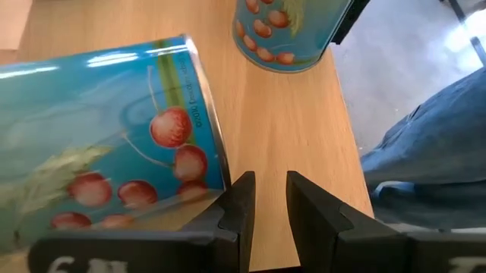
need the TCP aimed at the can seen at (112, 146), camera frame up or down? up
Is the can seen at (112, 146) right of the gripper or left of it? left
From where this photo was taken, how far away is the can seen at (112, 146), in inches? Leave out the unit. 3
